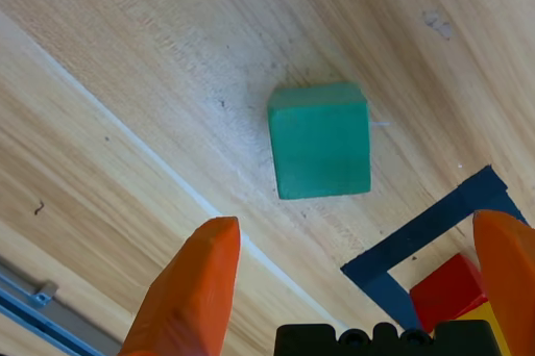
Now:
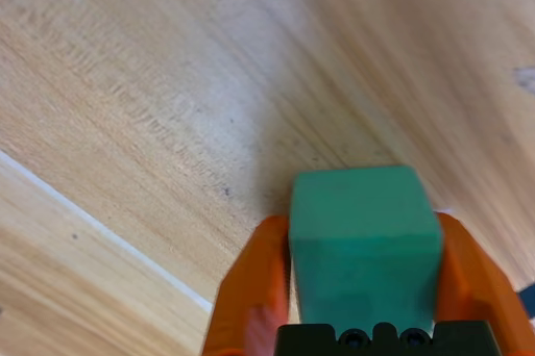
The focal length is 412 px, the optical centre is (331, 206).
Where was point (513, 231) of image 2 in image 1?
[435, 142]
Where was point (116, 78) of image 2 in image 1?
[149, 13]
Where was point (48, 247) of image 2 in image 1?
[86, 148]
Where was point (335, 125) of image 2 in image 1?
[300, 52]
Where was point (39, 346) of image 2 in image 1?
[68, 240]
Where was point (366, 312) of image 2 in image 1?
[319, 170]
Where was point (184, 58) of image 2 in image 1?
[196, 0]
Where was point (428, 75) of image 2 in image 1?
[363, 16]
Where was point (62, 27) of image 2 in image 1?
out of view
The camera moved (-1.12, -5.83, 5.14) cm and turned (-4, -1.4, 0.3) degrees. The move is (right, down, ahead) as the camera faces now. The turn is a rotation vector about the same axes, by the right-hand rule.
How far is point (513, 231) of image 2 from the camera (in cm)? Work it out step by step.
In image 1: (435, 142)
Lens distortion: small
Corrected for the turn = (435, 142) rotated by (4, 1.4, -0.3) degrees = (447, 111)
Parallax in y = 111 - 231 = -120 px
Pixels from centre = 111 - 206 = -95 px
Depth = (focal length · move down - pixels from centre · move ahead) / parallax = (412 · (-5.83) - (-95) · 5.14) / (-120) = (-2401.96 - (-488.3)) / (-120) = -1913.66 / (-120) = 15.9 cm
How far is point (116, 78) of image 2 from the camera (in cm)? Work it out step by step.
In image 1: (149, 13)
Lens distortion: small
Corrected for the turn = (149, 13) rotated by (4, 1.4, -0.3) degrees = (154, -20)
Parallax in y = -20 - 78 = -98 px
Pixels from centre = -20 - 206 = -226 px
Depth = (focal length · move down - pixels from centre · move ahead) / parallax = (412 · (-5.83) - (-226) · 5.14) / (-98) = (-2401.96 - (-1161.64)) / (-98) = -1240.32 / (-98) = 12.7 cm
